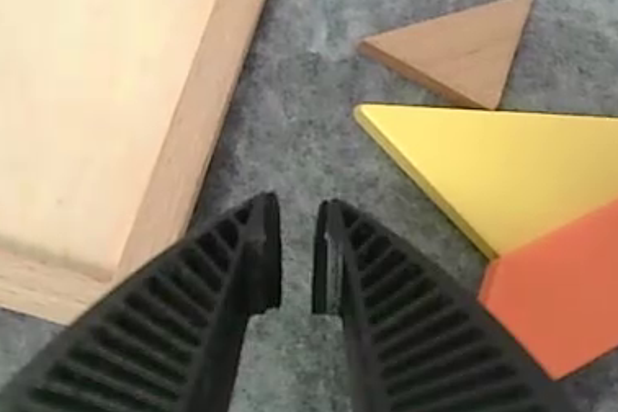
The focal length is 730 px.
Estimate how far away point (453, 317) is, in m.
0.10
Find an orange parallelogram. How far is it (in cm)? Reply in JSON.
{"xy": [589, 273], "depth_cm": 15.3}
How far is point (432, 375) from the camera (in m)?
0.09
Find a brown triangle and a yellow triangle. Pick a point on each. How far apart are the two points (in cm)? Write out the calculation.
Brown triangle: pixel (458, 48), depth ≈ 17.1 cm
Yellow triangle: pixel (532, 159), depth ≈ 16.6 cm
Difference in the image plane ≈ 3.0 cm
Depth difference = 17.1 − 16.6 = 0.5 cm
Distance = √(difference in the image plane² + depth difference²) = √(3.0² + 0.5²) = 3.0 cm
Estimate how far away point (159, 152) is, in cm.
16.0
